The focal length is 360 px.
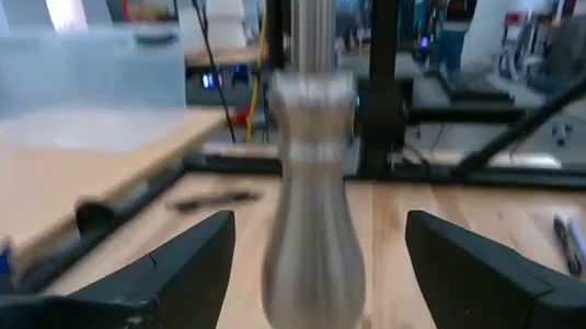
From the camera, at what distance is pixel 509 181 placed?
596 mm

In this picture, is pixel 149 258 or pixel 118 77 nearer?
pixel 149 258

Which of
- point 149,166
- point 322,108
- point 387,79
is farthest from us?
point 149,166

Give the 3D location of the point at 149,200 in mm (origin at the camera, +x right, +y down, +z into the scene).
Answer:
(-238, 60, 585)

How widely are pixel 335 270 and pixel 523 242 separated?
1.320 feet

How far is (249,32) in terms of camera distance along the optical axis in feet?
7.921

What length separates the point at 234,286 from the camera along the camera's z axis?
1.293 ft

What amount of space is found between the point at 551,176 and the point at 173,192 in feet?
2.171

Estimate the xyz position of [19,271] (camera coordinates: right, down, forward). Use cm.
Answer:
(-33.7, 13.2, 43.0)

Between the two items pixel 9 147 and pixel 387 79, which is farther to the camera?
pixel 9 147

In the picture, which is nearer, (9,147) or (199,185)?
(199,185)

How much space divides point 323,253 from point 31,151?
3.001 ft

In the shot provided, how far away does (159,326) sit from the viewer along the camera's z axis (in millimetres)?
58

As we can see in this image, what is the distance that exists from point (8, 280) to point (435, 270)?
0.331 m

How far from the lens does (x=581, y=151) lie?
2904 millimetres

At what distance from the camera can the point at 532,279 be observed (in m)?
0.064

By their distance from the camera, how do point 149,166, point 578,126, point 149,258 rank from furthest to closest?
point 578,126
point 149,166
point 149,258

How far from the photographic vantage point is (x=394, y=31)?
21.18 inches

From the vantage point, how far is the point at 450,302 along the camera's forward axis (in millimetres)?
83

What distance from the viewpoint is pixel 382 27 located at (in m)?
0.538

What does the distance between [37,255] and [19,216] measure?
0.107 m

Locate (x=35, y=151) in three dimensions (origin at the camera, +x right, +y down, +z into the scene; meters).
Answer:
(-0.606, -0.031, 0.825)
